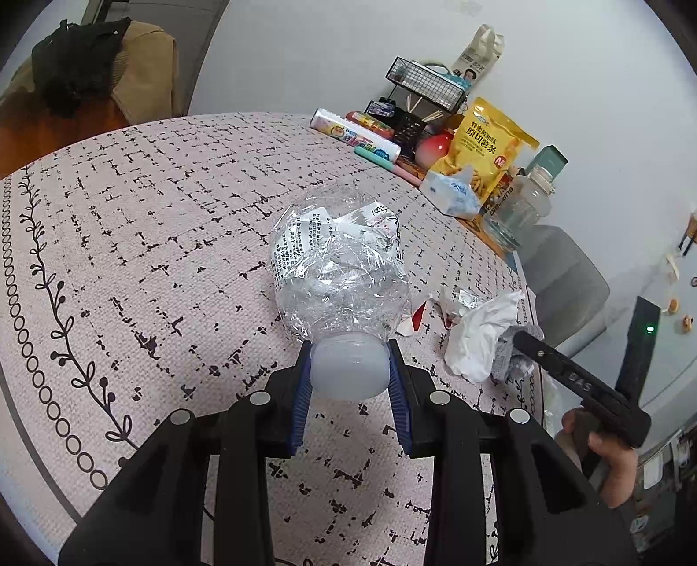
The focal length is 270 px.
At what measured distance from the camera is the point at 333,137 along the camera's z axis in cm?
52.0

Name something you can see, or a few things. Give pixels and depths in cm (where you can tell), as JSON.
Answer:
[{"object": "crushed clear plastic bottle", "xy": [340, 266]}, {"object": "tissue", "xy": [480, 332], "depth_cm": 22.4}, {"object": "patterned table", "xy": [127, 218], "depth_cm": 16.1}]

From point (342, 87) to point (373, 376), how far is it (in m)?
1.167

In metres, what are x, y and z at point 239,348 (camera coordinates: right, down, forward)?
(-0.065, 0.039, 0.150)

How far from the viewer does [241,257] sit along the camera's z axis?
0.648ft

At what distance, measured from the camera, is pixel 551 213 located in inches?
31.12

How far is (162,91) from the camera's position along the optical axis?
1.184ft

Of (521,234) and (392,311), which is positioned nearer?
(392,311)

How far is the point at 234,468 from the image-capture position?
48 mm

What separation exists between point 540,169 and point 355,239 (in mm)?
627

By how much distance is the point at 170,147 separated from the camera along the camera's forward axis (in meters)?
0.247

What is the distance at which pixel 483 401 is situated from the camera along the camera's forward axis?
0.703 ft

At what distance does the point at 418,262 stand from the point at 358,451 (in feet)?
0.767

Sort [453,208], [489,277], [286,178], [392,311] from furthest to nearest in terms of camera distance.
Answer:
[453,208], [489,277], [286,178], [392,311]

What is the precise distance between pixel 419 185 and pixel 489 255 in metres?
0.208

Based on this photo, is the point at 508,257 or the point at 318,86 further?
the point at 318,86

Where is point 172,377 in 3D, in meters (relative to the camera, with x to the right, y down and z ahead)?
(-0.095, 0.051, 0.117)

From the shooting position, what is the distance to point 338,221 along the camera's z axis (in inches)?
5.41
